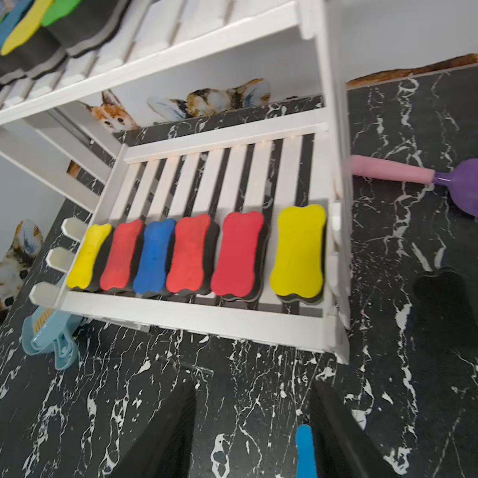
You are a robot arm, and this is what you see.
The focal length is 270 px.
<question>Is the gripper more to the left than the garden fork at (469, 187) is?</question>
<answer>yes</answer>
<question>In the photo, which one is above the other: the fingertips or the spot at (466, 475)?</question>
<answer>The fingertips appear above the spot at (466, 475) in the photo.</answer>
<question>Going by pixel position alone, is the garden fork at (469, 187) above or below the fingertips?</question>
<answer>In the shot, the garden fork at (469, 187) is above the fingertips.</answer>
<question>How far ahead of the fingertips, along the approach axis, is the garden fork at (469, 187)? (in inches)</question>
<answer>About 9.6 in, forward only.</answer>
